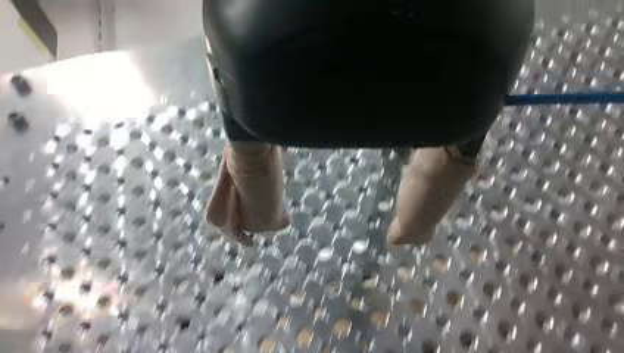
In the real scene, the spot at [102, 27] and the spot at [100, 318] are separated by 1231 mm, point to point.
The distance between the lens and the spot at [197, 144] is 280 mm.
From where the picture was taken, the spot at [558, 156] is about 267 mm away.
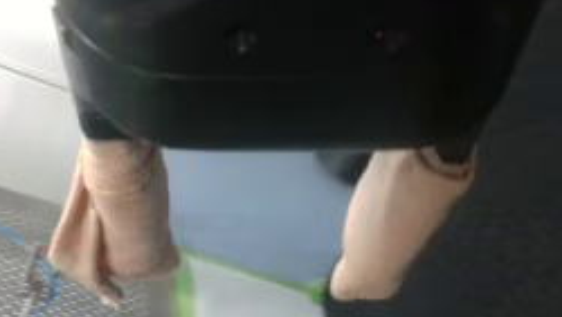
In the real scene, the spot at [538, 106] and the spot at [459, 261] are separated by 233 mm, point to point.
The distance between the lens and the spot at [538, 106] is 925 mm.
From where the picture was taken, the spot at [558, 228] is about 885 mm away.
